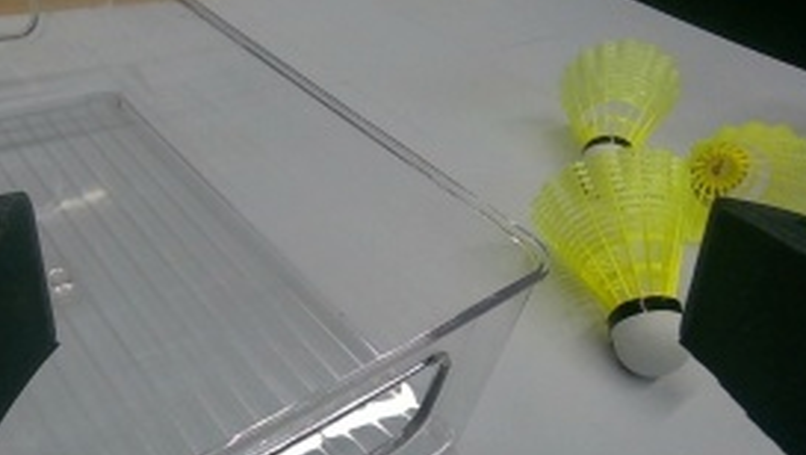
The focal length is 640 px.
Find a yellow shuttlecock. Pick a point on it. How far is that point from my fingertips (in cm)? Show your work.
Where the fingertips would meet: pixel (365, 229), depth ≈ 10.8 cm
Yellow shuttlecock: pixel (612, 205), depth ≈ 25.0 cm
Forward = object depth - fingertip depth = 25.0 - 10.8 = 14.2 cm
Right of the fingertips ≈ 10.3 cm
Down from the fingertips ≈ -1.6 cm
Total distance = √(forward² + right² + down²) = √(14.2² + 10.3² + (-1.6)²) = 17.6 cm
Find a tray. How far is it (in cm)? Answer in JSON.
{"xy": [290, 282], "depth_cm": 24.8}
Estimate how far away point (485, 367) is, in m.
0.166
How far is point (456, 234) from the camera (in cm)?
17.4
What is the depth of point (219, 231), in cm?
26.4
